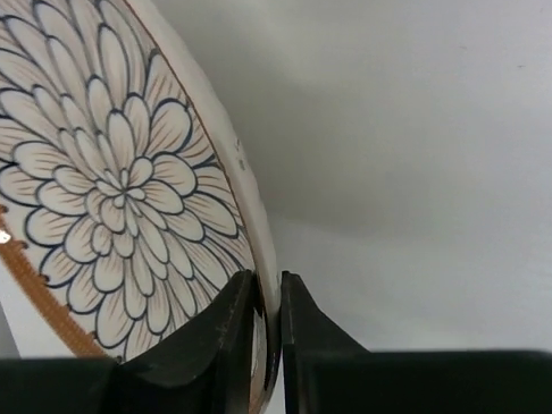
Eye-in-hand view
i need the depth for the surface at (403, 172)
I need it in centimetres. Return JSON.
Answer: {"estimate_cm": 14.8}
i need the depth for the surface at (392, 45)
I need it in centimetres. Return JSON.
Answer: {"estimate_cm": 13.6}
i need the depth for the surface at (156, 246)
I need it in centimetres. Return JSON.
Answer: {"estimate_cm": 19.5}
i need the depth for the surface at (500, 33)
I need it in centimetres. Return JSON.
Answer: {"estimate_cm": 12.3}
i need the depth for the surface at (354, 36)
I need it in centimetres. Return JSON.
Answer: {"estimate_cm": 13.9}
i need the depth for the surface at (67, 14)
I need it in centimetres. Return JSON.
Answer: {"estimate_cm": 16.3}
